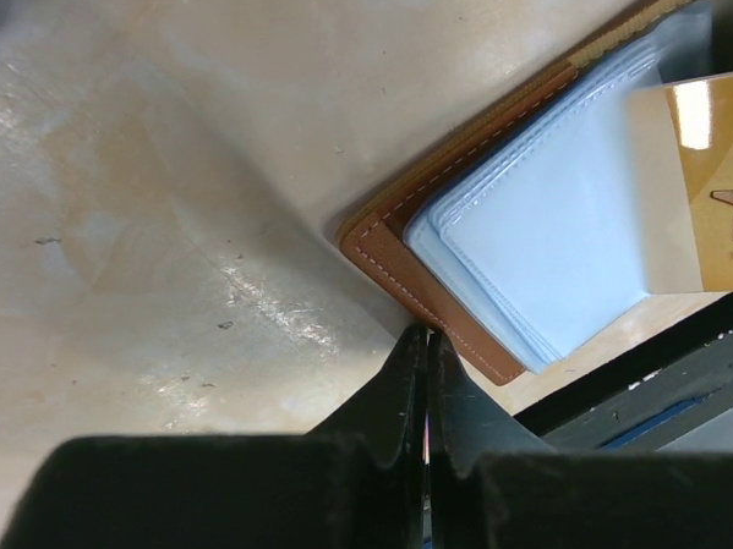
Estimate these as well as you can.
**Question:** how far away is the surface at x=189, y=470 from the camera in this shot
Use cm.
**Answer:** Around 3.3 cm.

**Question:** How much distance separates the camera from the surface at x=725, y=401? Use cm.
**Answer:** Around 29.0 cm.

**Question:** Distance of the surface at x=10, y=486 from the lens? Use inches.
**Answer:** Around 5.6 in.

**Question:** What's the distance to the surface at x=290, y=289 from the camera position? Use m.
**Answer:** Around 0.121 m.

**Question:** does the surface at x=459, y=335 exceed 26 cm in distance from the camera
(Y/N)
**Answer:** N.

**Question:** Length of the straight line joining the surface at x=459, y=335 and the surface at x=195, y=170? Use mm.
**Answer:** Around 85 mm.

